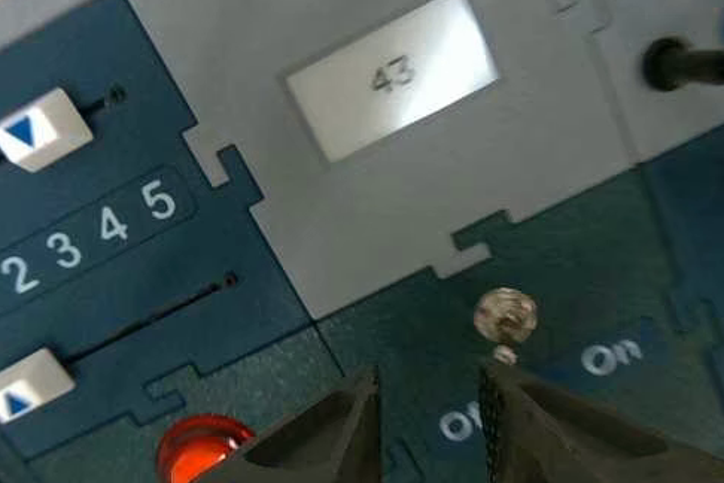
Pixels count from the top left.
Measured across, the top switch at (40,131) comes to 0.8 in.
